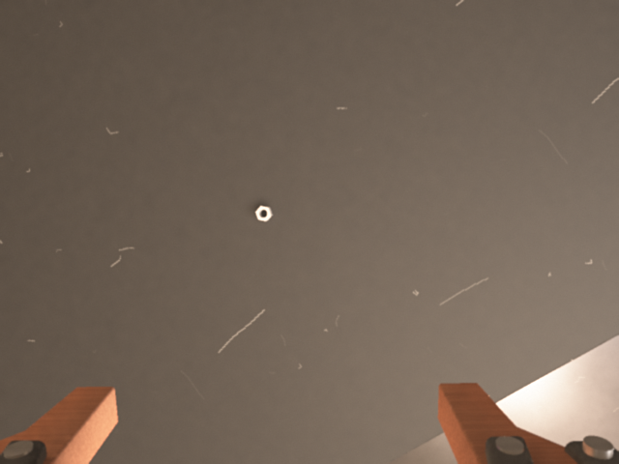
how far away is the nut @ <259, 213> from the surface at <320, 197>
Roughly 4.5 centimeters
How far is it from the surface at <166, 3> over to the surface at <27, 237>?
Roughly 21.0 centimeters
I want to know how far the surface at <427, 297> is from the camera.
Roughly 34.3 centimeters
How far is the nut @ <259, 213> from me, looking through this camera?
Roughly 35.3 centimeters
